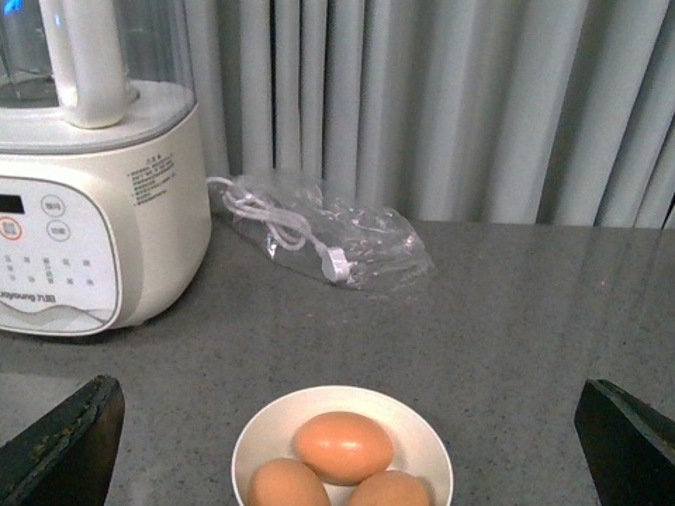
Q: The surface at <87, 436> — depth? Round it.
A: 8 cm
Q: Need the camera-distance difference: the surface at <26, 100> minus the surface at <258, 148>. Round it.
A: -23 cm
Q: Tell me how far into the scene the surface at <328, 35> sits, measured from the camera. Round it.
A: 58 cm
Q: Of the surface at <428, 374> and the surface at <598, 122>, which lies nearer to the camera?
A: the surface at <428, 374>
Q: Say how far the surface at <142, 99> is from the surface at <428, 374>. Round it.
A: 31 cm
